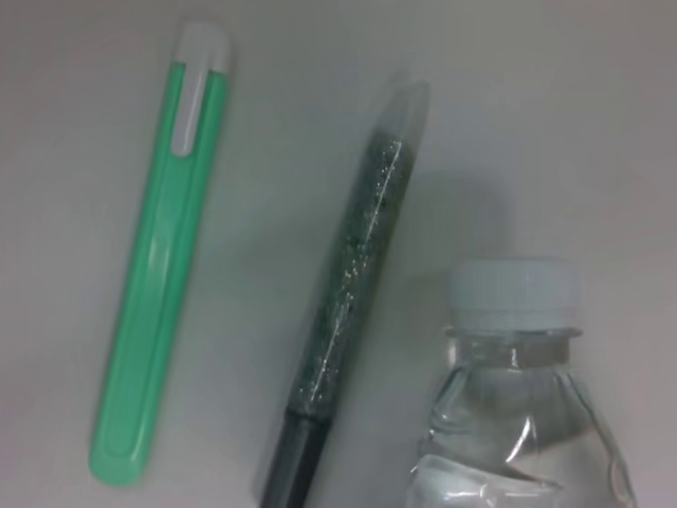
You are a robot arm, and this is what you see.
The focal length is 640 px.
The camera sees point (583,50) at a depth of 0.196 meters.
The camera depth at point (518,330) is 0.187 meters.
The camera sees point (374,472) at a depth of 0.188 meters.
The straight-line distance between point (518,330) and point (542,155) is 0.053 meters.
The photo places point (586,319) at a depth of 0.194 meters.
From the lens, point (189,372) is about 0.184 meters away.
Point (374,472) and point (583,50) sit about 0.141 meters from each other.
